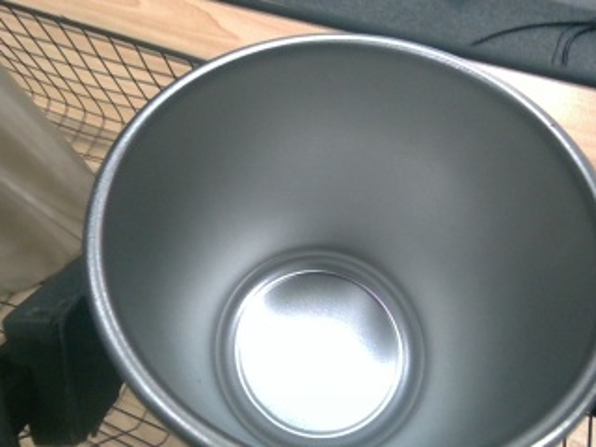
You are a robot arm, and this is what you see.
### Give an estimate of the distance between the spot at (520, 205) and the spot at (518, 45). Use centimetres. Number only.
143.2

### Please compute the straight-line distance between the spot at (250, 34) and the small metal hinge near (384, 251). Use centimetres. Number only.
Not in frame

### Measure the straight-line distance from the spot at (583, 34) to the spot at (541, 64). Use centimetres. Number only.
20.0

